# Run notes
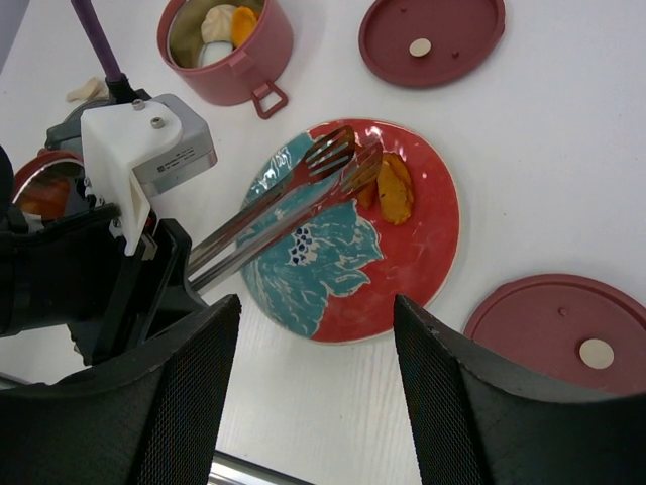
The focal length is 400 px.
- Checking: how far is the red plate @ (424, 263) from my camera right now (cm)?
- Approximately 33.3 centimetres.
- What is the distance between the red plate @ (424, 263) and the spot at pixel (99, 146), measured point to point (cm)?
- Straight line: 25.0 centimetres.
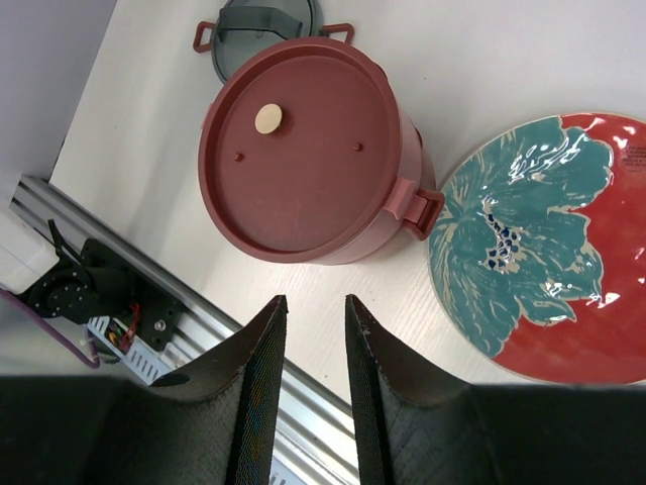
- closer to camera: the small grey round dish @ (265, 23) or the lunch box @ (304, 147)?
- I'd say the lunch box.
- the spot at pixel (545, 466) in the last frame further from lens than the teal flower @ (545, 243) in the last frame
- No.
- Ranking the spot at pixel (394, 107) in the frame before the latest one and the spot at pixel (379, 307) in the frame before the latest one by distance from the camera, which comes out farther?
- The spot at pixel (394, 107) in the frame before the latest one, I'd say.
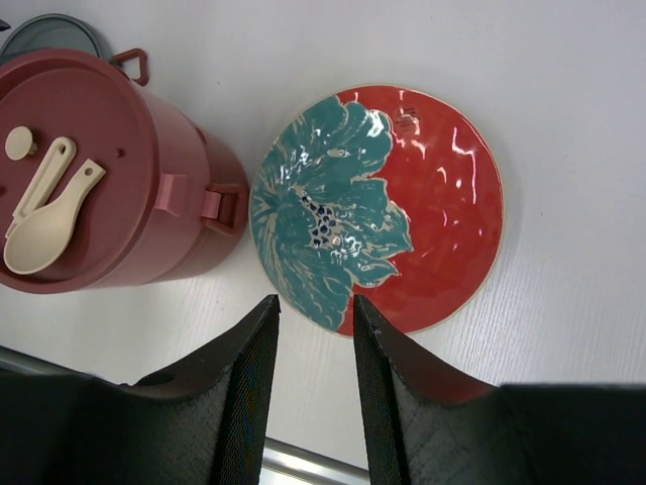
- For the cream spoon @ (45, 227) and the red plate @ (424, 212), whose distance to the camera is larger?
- Looks like the red plate.
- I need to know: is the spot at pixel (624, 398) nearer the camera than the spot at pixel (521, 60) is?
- Yes.
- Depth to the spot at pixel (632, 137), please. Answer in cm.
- Approximately 31.7 centimetres.
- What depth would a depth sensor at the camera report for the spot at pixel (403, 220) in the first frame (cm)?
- The camera is 34.7 centimetres from the spot at pixel (403, 220) in the first frame.
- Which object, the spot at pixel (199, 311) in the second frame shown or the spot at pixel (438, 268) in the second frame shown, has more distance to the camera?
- I think the spot at pixel (199, 311) in the second frame shown.
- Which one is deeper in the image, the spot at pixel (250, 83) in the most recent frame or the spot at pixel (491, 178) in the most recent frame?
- The farther one is the spot at pixel (250, 83) in the most recent frame.
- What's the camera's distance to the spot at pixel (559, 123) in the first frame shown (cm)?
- Roughly 34.4 centimetres from the viewpoint.
